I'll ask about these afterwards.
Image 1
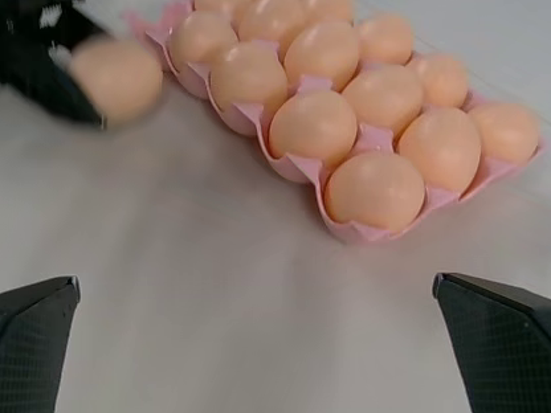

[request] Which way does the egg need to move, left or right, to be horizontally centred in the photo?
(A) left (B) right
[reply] (A) left
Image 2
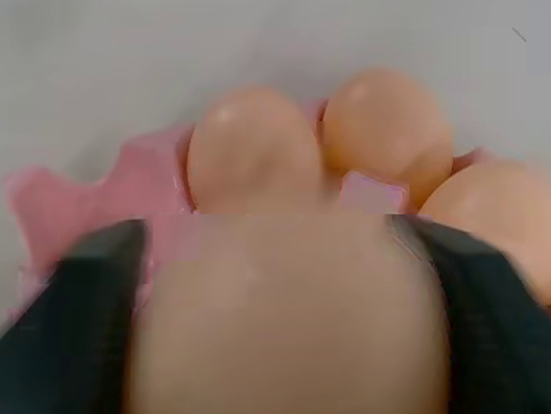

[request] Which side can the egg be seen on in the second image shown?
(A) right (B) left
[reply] (A) right
